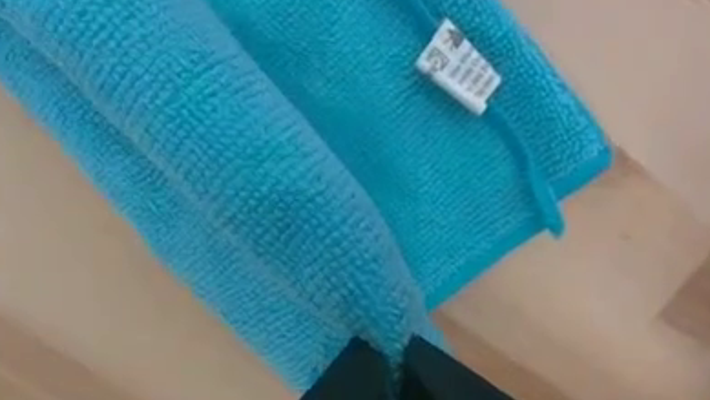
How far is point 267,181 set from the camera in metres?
0.11

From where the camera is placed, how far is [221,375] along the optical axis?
0.560ft

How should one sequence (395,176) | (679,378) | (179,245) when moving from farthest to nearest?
(679,378) > (395,176) > (179,245)

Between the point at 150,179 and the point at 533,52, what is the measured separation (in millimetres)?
101

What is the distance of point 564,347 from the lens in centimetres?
18.1

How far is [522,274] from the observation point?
0.18 meters

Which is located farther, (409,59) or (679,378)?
(679,378)

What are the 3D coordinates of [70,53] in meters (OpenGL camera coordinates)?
(-0.057, 0.029, -0.119)

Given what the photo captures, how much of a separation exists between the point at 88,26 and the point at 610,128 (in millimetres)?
135

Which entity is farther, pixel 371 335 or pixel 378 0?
pixel 378 0

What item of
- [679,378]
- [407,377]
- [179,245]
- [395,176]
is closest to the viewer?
[407,377]

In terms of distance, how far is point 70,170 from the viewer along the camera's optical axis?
0.513 feet

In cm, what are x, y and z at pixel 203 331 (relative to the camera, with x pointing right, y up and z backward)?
(-4.4, -3.8, -16.8)

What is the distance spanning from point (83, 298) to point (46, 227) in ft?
0.07

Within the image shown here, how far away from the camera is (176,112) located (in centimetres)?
11.6

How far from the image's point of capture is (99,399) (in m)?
0.17

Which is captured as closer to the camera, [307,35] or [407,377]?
[407,377]

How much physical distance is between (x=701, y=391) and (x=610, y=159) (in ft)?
0.29

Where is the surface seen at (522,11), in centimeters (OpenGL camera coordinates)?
(4.4, 4.9, -16.3)

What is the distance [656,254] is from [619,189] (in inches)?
0.95

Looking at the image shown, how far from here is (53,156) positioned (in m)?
0.15

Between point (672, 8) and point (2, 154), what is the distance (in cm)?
18.3

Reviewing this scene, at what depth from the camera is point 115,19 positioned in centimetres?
11.8
